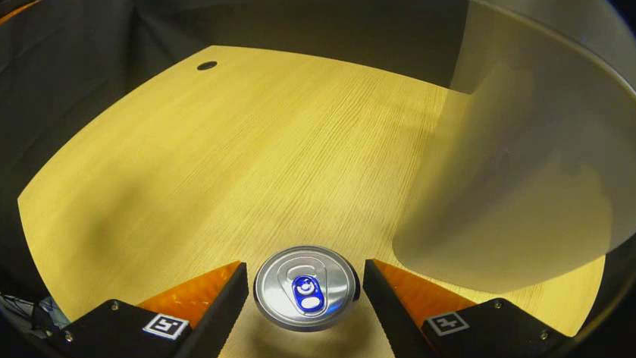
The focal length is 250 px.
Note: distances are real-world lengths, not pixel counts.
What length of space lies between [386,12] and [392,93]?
0.183 m

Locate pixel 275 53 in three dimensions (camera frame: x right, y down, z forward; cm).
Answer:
(-10.1, -35.1, 51.7)

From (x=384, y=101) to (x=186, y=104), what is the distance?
0.368 meters

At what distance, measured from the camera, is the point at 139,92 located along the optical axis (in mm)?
446

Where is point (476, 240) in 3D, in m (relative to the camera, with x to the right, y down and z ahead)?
(0.110, 0.050, 0.136)

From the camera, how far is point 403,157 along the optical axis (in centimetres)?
31.2

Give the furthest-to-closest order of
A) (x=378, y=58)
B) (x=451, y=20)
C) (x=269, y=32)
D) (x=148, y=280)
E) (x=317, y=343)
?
(x=269, y=32)
(x=378, y=58)
(x=451, y=20)
(x=148, y=280)
(x=317, y=343)

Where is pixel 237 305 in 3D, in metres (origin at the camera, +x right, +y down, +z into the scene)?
(-0.046, 0.086, 0.120)

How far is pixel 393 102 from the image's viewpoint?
1.263 ft

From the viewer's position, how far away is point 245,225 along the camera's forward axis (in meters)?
0.254

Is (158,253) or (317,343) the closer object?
(317,343)

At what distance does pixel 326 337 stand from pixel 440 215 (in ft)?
0.529

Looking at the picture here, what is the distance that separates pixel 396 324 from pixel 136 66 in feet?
3.277

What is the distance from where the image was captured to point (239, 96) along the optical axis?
0.400 meters

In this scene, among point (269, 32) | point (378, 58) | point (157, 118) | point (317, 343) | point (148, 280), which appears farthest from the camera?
point (269, 32)

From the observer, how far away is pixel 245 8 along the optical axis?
16.76 inches

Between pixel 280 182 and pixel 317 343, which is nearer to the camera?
pixel 317 343

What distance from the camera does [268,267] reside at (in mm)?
121

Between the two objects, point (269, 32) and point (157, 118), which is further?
point (269, 32)

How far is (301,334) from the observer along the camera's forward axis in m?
0.182

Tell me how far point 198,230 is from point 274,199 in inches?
3.90

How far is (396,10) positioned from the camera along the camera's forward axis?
1.040 feet

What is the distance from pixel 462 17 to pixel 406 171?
1.089ft
